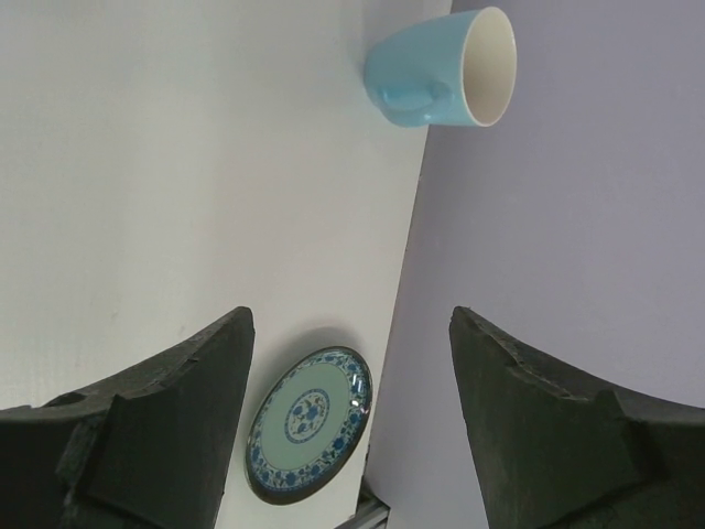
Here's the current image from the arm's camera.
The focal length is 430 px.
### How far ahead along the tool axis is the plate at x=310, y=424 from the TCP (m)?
0.056 m

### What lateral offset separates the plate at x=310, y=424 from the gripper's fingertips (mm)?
41 mm to the left

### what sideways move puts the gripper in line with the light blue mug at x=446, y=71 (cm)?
6.6 cm to the right

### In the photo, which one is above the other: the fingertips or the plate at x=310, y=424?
the fingertips

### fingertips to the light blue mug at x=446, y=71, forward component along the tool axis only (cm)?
21.0 cm

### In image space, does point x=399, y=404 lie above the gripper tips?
no

